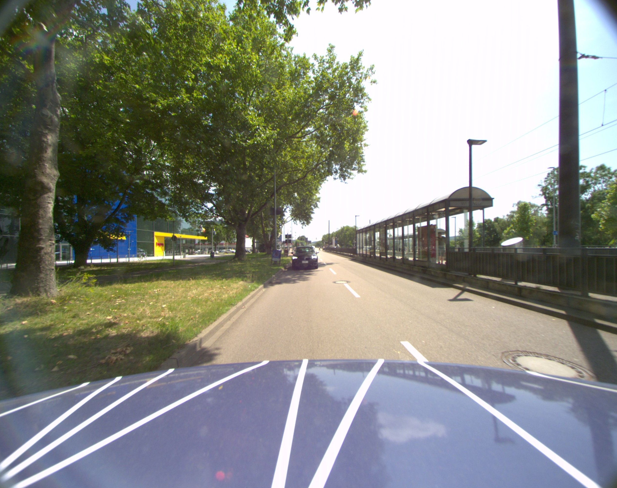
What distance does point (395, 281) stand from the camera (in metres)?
9.57

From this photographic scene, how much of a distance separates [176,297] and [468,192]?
1088 centimetres

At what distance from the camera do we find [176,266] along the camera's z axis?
22727 mm

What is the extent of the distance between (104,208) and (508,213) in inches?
3694

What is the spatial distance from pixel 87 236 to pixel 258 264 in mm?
16220

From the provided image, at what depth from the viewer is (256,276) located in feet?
37.8

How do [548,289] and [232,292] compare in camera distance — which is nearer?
[548,289]

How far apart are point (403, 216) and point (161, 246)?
51.3 m

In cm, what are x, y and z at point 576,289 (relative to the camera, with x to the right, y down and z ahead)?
(530, 90, 447)

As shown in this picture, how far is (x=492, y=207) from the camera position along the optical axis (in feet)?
28.6

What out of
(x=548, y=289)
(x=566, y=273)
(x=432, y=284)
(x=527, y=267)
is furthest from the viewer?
(x=432, y=284)

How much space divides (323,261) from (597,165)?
54.1m

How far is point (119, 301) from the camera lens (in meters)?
5.98

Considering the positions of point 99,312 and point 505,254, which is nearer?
point 99,312

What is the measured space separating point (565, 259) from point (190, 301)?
29.8ft

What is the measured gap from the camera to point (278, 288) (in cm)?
921

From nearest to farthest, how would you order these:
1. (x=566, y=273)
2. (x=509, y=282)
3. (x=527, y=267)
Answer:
(x=566, y=273), (x=527, y=267), (x=509, y=282)

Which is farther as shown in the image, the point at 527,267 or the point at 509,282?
the point at 509,282

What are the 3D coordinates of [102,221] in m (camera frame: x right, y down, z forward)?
(-19.17, -2.13, 20.60)

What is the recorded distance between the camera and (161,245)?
157 ft

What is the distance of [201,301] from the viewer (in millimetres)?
6261

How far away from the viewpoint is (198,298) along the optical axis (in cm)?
657

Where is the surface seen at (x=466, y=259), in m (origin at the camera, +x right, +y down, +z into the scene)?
(5.38, 0.53, 7.66)
